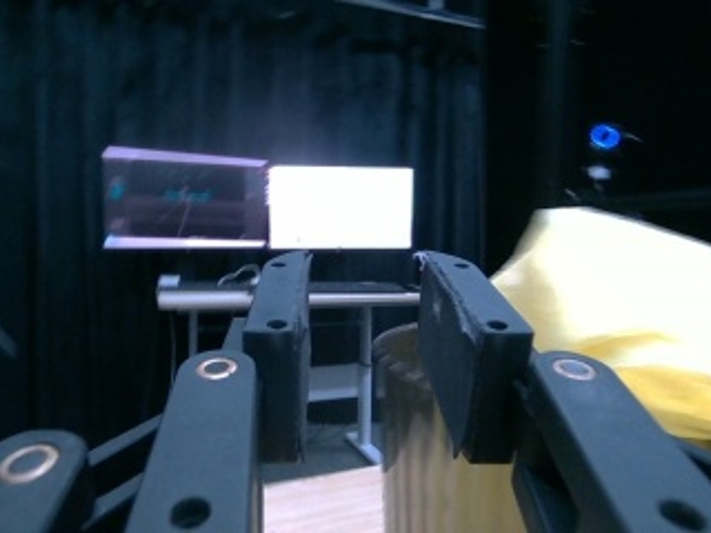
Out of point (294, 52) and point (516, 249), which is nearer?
point (516, 249)

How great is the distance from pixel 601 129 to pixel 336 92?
116.5 cm

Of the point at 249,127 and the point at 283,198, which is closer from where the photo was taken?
the point at 283,198

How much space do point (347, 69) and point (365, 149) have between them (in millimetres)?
379

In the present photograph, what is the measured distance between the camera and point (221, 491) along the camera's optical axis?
5.0cm

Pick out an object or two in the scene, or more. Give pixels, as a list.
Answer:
- bin (418, 443)

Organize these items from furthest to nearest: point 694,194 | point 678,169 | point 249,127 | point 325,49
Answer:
point 325,49 > point 249,127 > point 678,169 > point 694,194

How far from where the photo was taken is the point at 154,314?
192.5cm

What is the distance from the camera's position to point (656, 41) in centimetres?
139.7

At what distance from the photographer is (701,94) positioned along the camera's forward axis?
4.245 feet

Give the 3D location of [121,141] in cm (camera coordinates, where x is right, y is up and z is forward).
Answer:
(-95.2, 51.0, 187.7)

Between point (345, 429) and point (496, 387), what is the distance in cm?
229.8

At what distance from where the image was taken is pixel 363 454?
2004 mm

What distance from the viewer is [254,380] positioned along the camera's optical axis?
0.231ft

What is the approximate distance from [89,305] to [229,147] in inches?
34.25

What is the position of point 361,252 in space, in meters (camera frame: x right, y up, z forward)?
(0.019, 0.061, 2.052)

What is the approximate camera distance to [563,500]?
6.8cm

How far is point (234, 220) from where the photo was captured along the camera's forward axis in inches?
72.68
